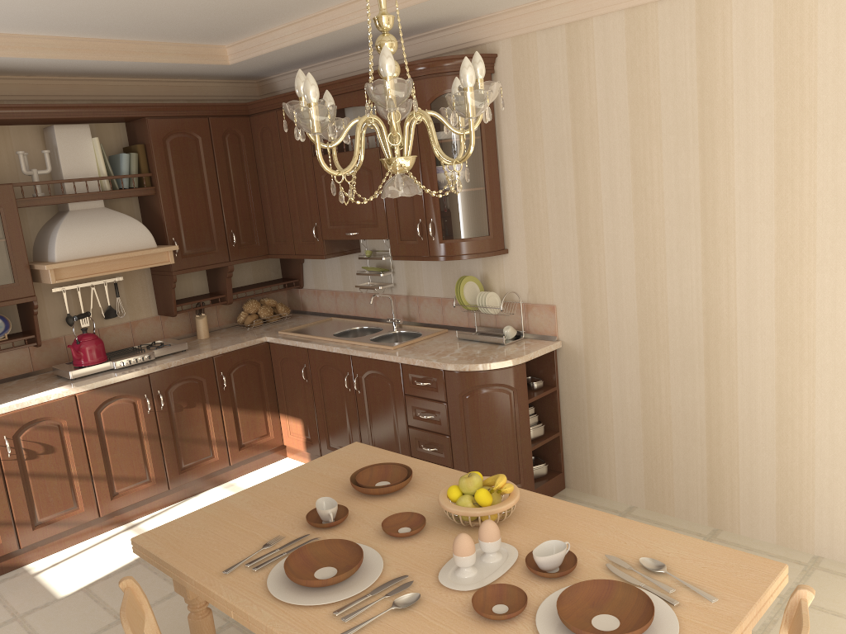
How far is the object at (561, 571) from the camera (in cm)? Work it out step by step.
Opposite edges: (525, 563), (577, 563)
True size ≈ 12.6 cm
Size in the image = 577 - 525 = 52 px
Focal length ≈ 730 px
Distance = focal length * true size / size in the image = 730 * 12.6 / 52 = 176.9 cm
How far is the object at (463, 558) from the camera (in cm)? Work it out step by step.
Opposite edges: (463, 532), (465, 578)
True size ≈ 11.3 cm
Size in the image = sqrt((465 - 463)^2 + (578 - 532)^2) = 46 px
Distance = focal length * true size / size in the image = 730 * 11.3 / 46 = 179.3 cm
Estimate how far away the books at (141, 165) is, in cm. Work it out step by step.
Opposite edges: (133, 144), (140, 186)
True size ≈ 26.0 cm
Size in the image = sqrt((140 - 133)^2 + (186 - 144)^2) = 43 px
Distance = focal length * true size / size in the image = 730 * 26.0 / 43 = 441.4 cm
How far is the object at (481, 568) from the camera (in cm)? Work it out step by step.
Opposite edges: (442, 584), (516, 548)
True size ≈ 20.8 cm
Size in the image = sqrt((516 - 442)^2 + (584 - 548)^2) = 82 px
Distance = focal length * true size / size in the image = 730 * 20.8 / 82 = 185.2 cm
